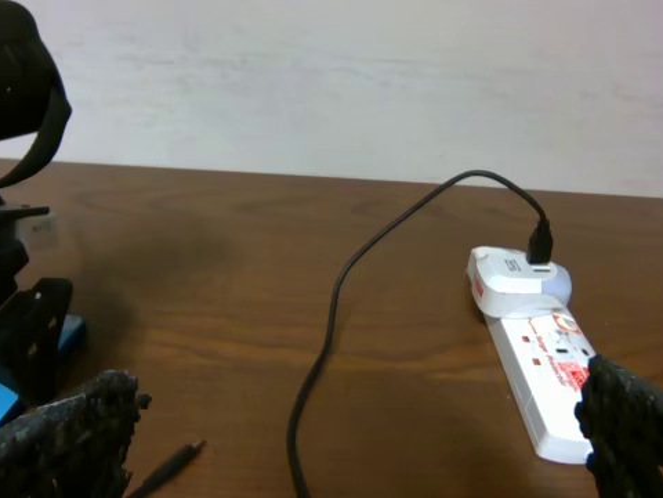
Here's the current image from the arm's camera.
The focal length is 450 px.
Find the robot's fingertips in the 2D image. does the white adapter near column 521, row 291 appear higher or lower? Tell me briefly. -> In the 2D image, the white adapter near column 521, row 291 appears higher than the robot's fingertips.
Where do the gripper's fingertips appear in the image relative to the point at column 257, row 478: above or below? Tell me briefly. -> The gripper's fingertips appear above the point at column 257, row 478 in the image.
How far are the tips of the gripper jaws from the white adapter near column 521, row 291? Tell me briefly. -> 279 mm from the fingertips.
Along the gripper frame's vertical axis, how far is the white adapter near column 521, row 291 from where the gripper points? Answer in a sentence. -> Move the gripper 100 mm down.
